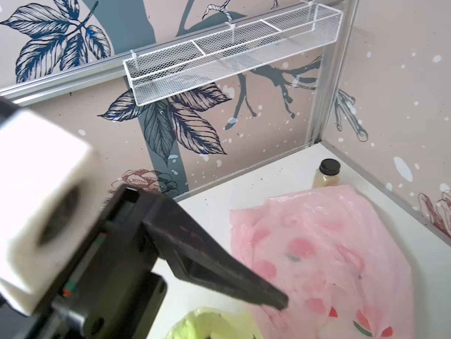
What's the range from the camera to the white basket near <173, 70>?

I'd say 20.3in.

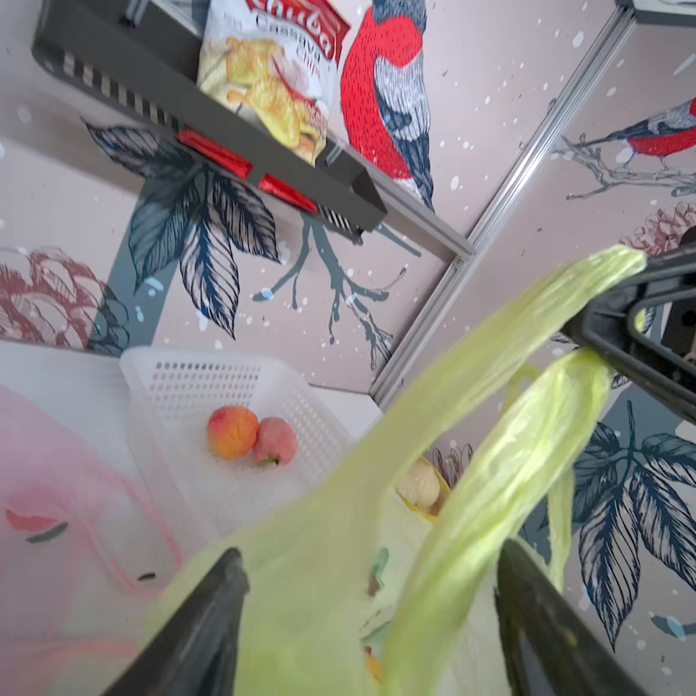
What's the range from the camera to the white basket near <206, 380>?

I'd say 21.3in.

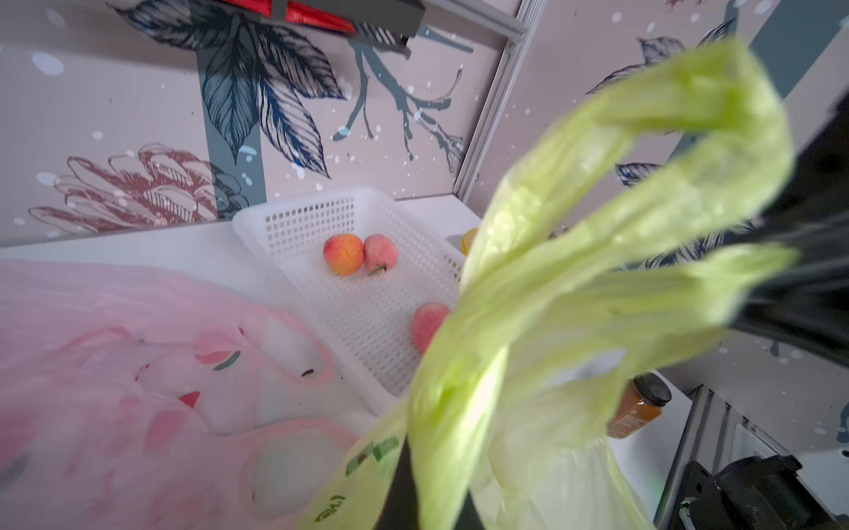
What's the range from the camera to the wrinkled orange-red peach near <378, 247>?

I'd say 20.0in.

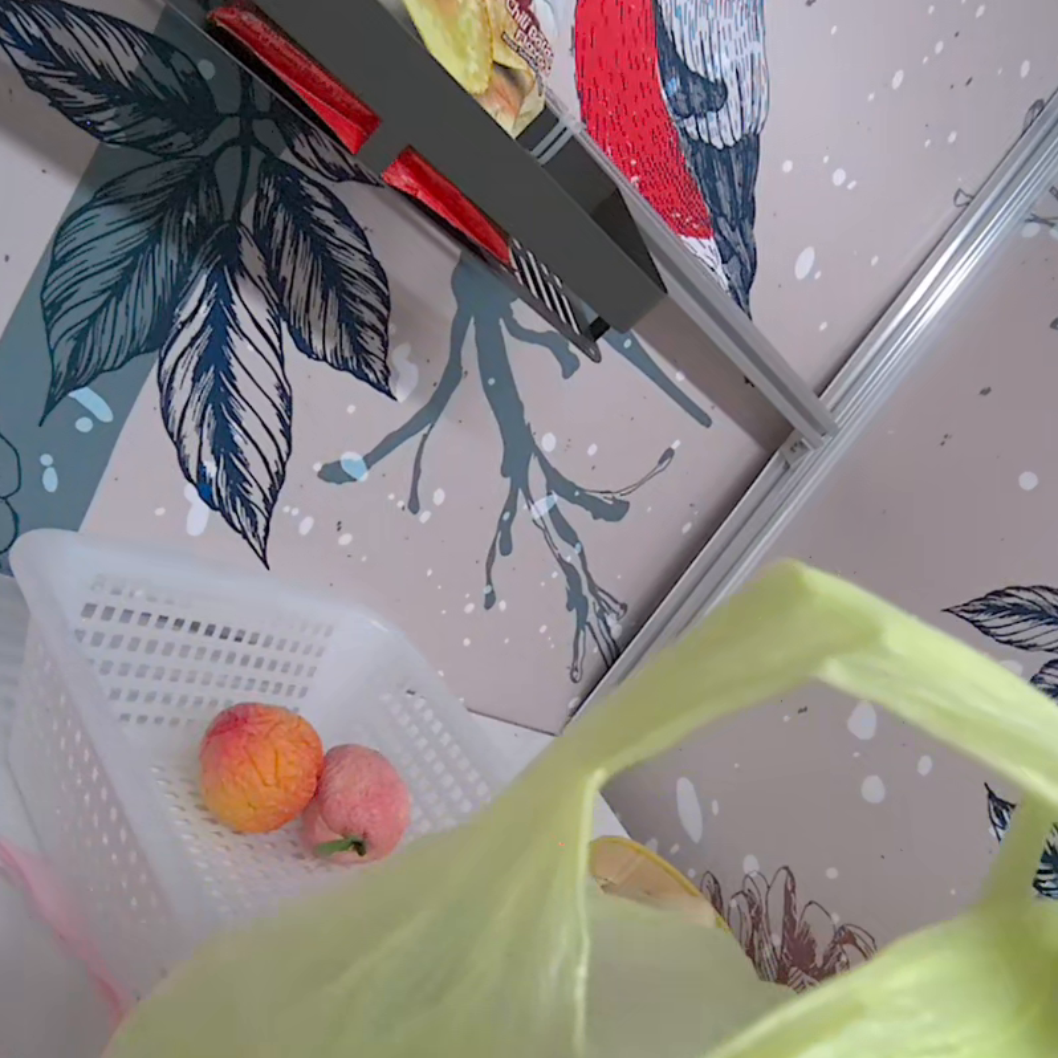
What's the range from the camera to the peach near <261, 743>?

I'd say 19.1in.

